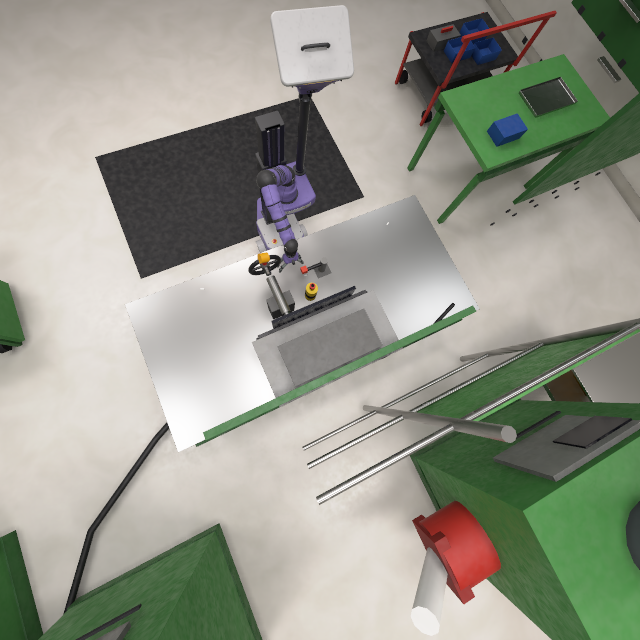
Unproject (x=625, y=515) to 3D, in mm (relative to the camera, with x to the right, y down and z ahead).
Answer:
(1365, 873, 1420)

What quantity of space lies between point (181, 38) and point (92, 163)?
171.2cm

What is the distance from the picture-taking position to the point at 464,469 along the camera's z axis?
1.98m

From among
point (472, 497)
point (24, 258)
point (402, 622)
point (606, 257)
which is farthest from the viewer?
point (606, 257)

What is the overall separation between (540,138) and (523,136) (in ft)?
0.46

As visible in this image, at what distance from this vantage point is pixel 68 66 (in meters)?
3.15

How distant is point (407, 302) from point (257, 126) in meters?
1.35

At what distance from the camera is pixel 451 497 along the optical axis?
7.025ft

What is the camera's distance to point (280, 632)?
227.7cm

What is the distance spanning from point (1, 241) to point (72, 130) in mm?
1219

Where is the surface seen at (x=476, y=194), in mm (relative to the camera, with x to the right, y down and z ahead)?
(1620, -1299, 3291)

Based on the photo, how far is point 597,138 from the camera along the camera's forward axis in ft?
5.57

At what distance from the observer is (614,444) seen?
1535 millimetres

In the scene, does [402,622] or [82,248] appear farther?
[82,248]

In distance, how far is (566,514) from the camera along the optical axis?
1.40 meters

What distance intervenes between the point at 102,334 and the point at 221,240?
1258 mm

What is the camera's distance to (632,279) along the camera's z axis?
10.649 ft

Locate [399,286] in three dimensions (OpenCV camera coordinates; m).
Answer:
(0.513, -0.216, 2.050)

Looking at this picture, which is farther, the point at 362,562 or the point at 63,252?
the point at 63,252

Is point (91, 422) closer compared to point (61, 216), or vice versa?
point (91, 422)

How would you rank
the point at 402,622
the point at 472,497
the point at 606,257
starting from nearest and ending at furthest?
the point at 472,497 → the point at 402,622 → the point at 606,257

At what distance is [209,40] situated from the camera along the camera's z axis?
3397mm

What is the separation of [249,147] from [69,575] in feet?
12.35
